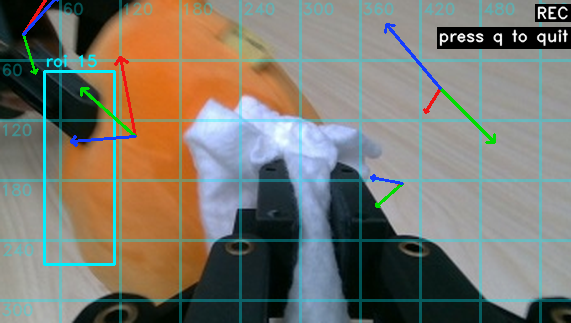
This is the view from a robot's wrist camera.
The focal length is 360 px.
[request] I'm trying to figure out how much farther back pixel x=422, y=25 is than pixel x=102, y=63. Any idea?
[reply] 236 millimetres behind.
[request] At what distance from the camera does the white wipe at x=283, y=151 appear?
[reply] Close to 103 millimetres.
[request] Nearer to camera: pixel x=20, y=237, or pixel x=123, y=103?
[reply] Pixel x=123, y=103 is closest.
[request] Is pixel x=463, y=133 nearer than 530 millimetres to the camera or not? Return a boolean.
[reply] true
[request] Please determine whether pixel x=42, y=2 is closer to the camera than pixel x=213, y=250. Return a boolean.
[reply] false
